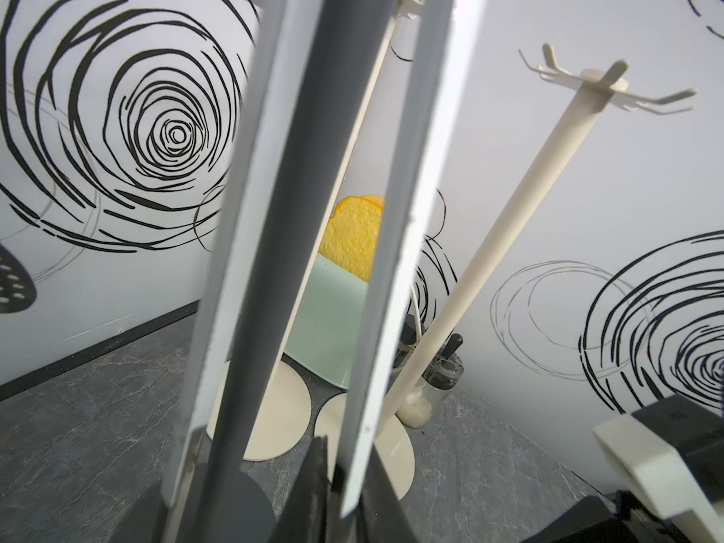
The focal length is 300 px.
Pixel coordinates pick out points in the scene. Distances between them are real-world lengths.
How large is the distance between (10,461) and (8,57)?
0.31 m

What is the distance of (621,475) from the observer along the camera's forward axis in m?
0.17

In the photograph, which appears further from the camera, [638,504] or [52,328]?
[52,328]

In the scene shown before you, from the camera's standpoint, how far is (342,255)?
406 mm

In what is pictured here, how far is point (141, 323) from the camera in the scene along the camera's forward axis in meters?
0.42

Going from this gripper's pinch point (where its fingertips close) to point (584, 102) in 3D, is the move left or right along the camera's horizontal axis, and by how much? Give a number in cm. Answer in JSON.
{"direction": "right", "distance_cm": 14.3}

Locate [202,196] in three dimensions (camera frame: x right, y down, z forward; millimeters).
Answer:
(-227, -99, 415)

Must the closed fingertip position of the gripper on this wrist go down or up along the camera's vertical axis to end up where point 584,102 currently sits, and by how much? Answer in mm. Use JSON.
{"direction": "up", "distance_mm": 149}

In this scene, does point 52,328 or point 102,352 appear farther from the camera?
point 102,352

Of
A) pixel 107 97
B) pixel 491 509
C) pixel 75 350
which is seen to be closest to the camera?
pixel 107 97

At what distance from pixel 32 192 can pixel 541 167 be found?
0.42 meters

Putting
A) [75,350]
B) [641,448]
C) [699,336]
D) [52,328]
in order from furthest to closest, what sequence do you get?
[699,336]
[75,350]
[52,328]
[641,448]

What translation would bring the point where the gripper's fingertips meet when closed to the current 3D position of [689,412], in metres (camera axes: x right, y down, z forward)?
(0.166, 0.013, 0.065)

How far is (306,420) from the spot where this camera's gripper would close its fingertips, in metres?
0.33

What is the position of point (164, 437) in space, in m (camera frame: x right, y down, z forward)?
(-0.214, 0.167, 0.308)

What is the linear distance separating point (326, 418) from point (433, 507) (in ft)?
0.53

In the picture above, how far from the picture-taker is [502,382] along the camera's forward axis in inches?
23.10

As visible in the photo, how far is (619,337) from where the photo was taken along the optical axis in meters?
0.49

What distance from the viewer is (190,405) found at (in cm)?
7.1

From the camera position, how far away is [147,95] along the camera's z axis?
0.30 m

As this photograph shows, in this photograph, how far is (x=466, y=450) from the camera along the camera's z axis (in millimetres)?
458

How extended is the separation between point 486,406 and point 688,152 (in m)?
0.46

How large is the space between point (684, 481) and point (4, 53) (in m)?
0.47

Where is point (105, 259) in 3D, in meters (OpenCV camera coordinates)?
(-0.305, -0.014, 0.337)

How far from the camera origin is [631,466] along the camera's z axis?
151mm

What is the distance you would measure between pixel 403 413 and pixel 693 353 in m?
0.41

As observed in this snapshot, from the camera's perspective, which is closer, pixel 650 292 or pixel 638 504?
pixel 638 504
